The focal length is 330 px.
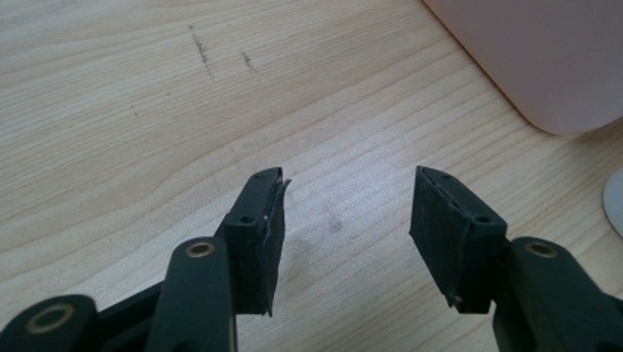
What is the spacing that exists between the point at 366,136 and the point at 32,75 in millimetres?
179

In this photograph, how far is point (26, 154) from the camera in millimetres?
155

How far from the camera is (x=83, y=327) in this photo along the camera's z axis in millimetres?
52

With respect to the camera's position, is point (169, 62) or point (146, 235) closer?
point (146, 235)

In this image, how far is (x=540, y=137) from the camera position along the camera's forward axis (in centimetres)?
15.8

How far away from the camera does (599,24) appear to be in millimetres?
118

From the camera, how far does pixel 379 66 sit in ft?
0.572

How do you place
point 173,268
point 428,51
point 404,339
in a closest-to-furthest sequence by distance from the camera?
point 173,268 → point 404,339 → point 428,51

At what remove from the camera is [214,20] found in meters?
0.187

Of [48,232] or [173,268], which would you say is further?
[48,232]

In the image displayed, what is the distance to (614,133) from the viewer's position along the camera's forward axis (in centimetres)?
15.9

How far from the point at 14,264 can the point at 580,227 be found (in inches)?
9.58

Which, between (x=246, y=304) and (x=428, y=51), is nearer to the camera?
(x=246, y=304)

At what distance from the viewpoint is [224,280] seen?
0.061 m

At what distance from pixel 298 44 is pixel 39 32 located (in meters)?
0.147

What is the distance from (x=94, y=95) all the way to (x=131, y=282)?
99 mm

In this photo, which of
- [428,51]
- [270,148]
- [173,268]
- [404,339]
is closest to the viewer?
[173,268]

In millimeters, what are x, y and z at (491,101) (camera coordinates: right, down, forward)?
(93, -38, 166)

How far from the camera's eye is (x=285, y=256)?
0.137m

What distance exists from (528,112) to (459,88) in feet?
0.113

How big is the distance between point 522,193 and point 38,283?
0.213m

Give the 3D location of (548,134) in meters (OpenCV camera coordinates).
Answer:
(0.117, -0.020, 0.159)

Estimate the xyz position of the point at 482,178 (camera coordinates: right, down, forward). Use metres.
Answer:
(0.080, 0.001, 0.151)
